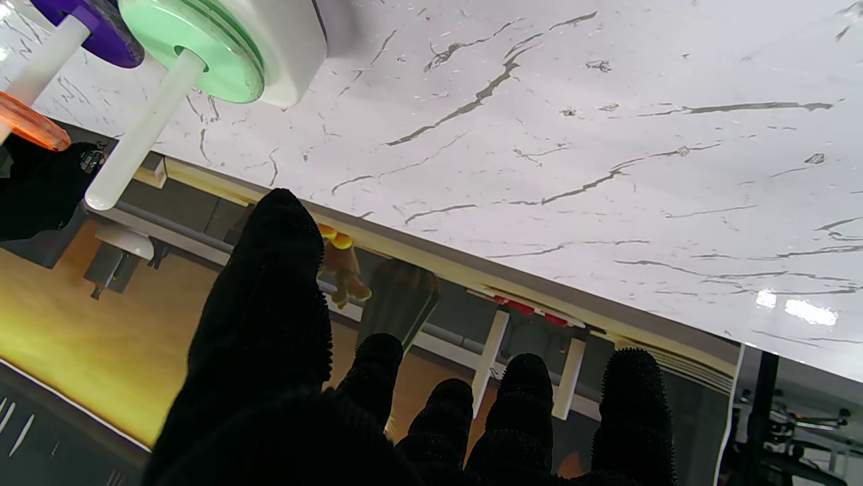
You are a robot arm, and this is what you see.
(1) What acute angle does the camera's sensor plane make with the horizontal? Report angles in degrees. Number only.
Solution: 73
